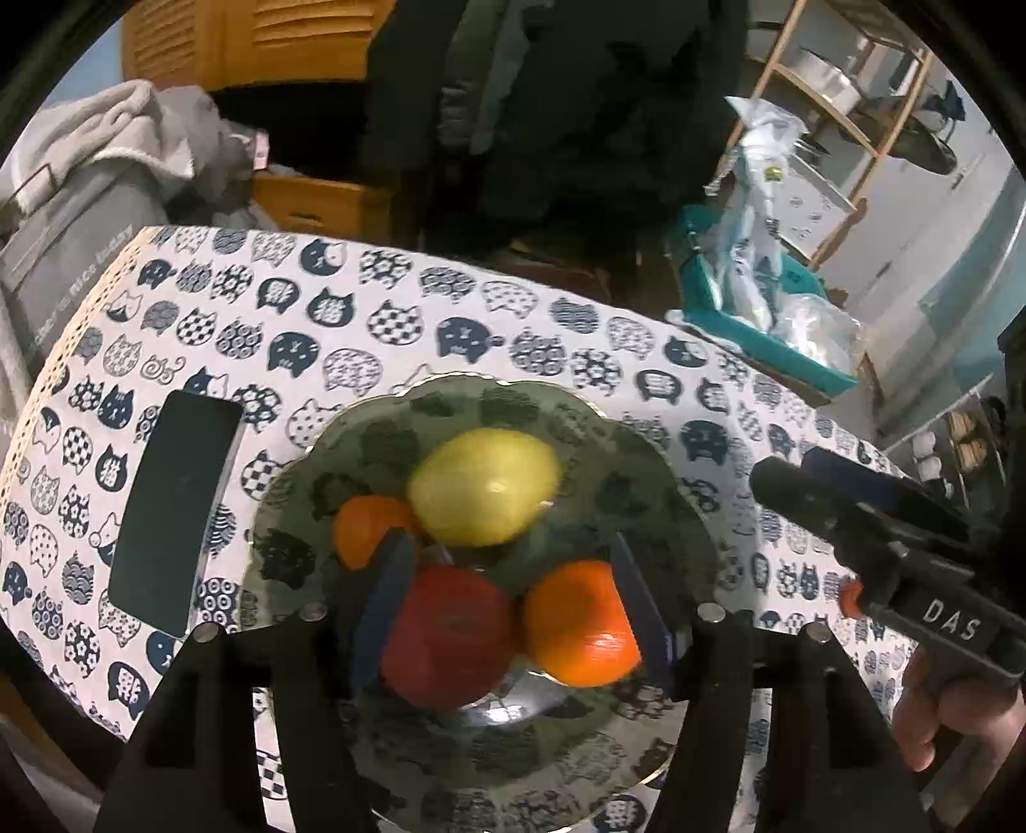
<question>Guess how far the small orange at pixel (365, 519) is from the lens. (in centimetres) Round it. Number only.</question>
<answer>17</answer>
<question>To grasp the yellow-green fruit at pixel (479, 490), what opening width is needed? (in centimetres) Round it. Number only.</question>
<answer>7</answer>
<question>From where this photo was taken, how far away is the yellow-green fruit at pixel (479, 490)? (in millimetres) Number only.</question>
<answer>176</answer>
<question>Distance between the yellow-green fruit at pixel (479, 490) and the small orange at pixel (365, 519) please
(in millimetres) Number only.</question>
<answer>56</answer>
